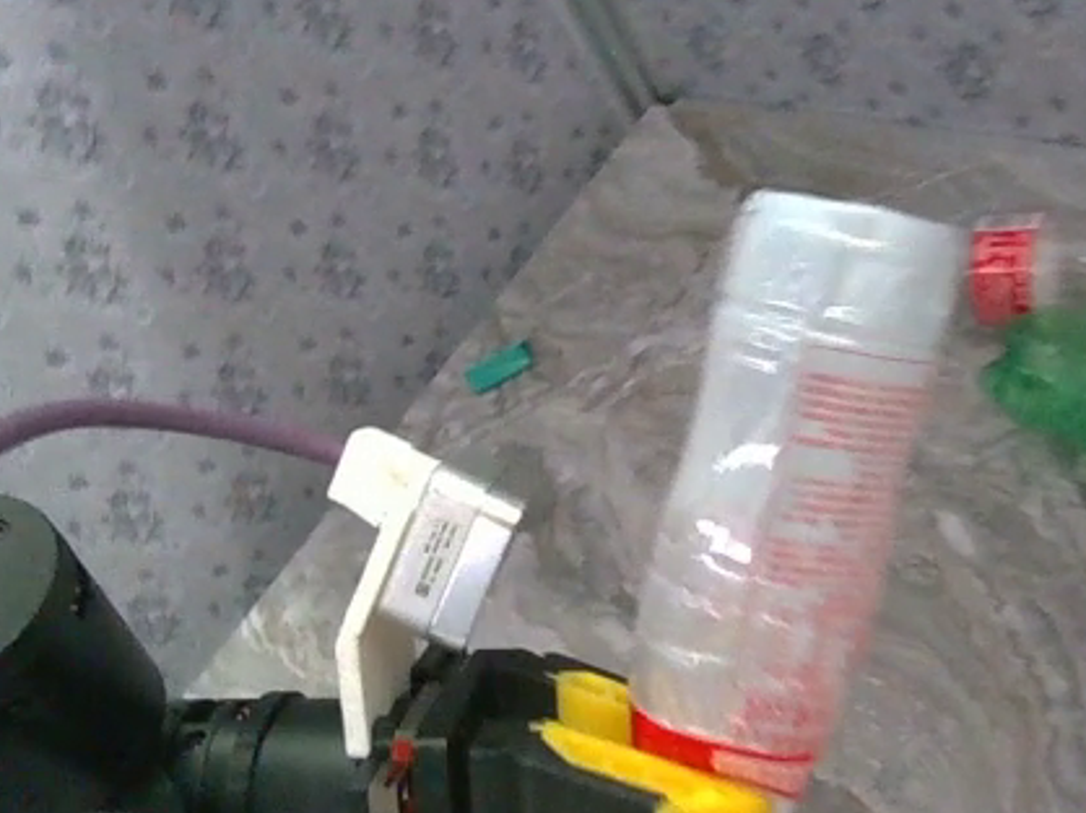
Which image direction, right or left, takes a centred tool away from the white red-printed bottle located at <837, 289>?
Left.
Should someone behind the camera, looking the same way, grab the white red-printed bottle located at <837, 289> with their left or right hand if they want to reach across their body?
Left.
